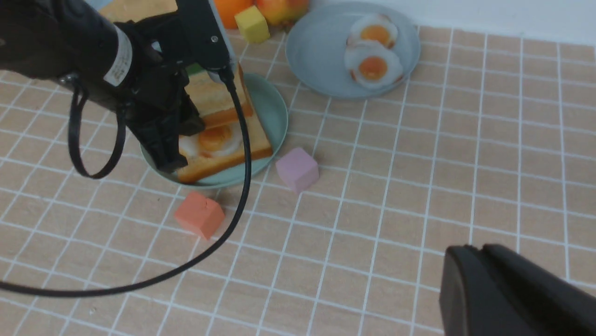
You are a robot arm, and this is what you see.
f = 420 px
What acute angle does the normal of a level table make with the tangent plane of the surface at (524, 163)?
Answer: 90 degrees.
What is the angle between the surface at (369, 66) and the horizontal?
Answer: 14 degrees.
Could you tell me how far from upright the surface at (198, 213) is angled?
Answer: 87 degrees.
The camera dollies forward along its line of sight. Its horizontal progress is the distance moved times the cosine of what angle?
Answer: 58 degrees.
